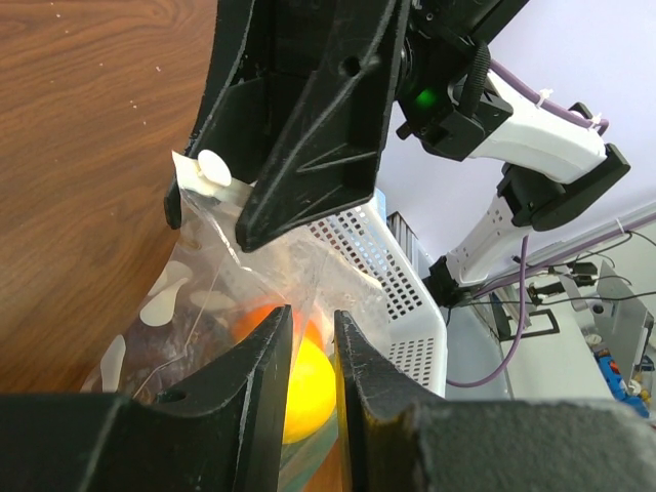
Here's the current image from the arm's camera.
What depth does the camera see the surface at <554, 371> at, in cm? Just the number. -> 262.3
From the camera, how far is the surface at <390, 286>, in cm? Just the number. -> 58.9
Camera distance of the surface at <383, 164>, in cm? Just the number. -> 93.6
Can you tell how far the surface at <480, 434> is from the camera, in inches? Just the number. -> 1.2
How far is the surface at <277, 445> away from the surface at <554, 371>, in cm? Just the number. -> 300.5
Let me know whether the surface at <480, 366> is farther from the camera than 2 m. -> no
